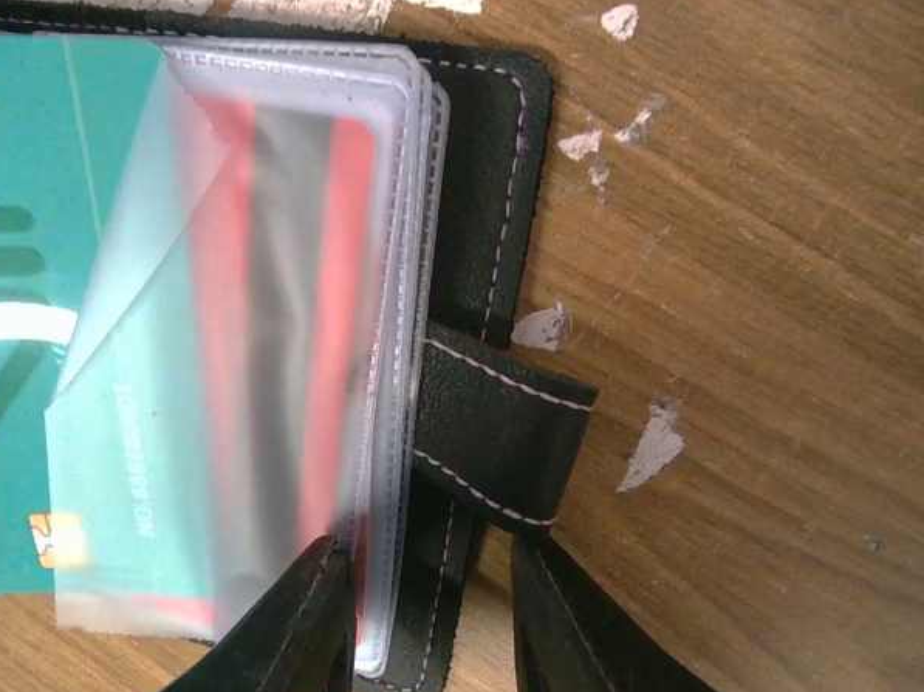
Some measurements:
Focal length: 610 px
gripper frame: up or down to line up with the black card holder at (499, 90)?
up
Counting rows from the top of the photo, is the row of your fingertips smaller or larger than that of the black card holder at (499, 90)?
larger
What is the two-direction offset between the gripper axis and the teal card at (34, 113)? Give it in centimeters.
5.1 centimeters left, 6.6 centimeters up
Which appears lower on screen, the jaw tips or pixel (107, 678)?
pixel (107, 678)
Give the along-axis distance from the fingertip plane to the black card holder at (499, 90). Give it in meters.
0.016 meters
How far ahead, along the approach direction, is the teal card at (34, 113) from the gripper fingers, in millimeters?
10 millimeters
